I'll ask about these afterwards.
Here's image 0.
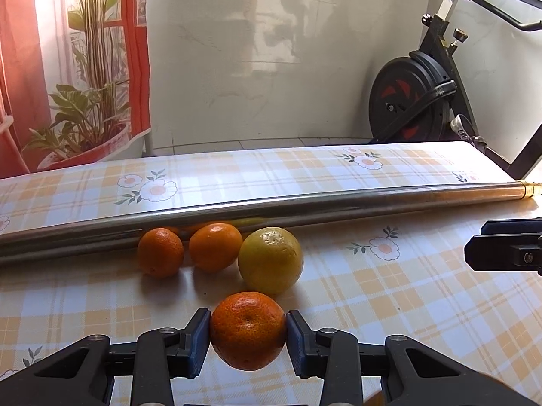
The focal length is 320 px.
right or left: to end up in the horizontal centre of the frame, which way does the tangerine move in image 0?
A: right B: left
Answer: A
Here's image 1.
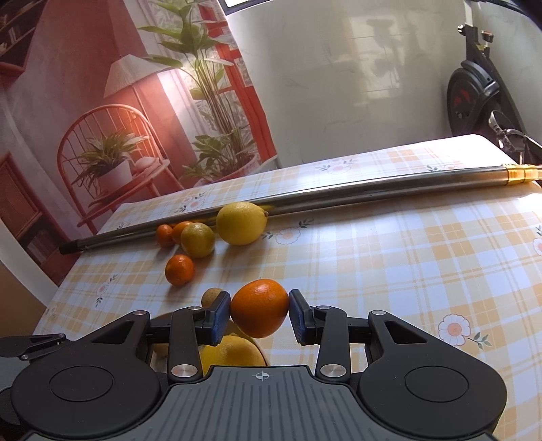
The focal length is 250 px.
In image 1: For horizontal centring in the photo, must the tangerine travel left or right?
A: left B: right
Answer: B
